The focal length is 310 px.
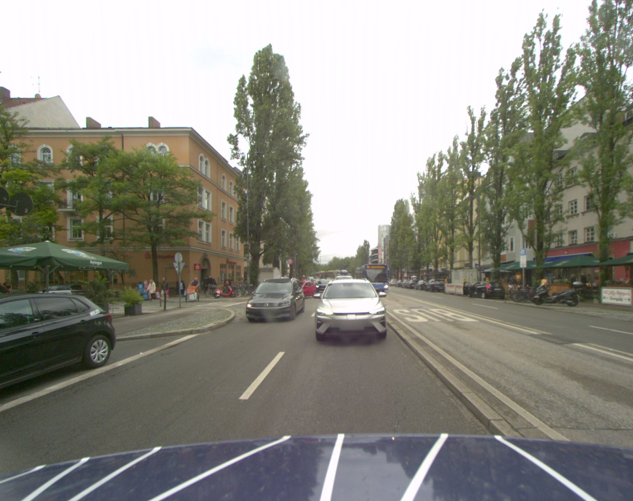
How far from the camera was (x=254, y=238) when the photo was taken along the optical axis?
35458 millimetres

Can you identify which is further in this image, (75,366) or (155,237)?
(155,237)

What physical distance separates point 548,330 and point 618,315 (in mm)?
6829

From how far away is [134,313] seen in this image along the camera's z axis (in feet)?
45.8

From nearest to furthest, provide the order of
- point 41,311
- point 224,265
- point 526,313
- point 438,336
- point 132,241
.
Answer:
point 41,311
point 438,336
point 526,313
point 132,241
point 224,265

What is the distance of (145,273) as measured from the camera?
32.9 meters

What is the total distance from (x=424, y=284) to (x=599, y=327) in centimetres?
3233

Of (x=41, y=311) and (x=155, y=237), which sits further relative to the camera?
(x=155, y=237)

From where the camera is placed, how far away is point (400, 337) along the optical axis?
7.70 m

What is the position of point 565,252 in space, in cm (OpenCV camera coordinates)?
(2536, 14, 2917)

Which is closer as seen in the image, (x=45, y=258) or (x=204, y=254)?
(x=45, y=258)

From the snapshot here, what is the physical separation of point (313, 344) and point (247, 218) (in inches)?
1087

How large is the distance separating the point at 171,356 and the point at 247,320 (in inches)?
222

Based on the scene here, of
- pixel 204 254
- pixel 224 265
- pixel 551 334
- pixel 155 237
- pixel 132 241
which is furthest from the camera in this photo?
pixel 224 265

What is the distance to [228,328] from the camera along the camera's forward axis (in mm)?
10954

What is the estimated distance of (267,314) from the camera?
36.2ft

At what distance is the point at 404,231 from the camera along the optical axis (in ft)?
253

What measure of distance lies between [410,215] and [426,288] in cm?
4109

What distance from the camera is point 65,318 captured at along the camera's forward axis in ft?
18.3

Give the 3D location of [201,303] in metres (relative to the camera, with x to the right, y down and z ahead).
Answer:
(-7.86, 3.75, 21.72)

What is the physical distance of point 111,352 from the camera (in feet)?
20.4

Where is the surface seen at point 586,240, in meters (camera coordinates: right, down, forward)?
(25.15, -0.99, 26.60)

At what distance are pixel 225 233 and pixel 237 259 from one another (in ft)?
16.5
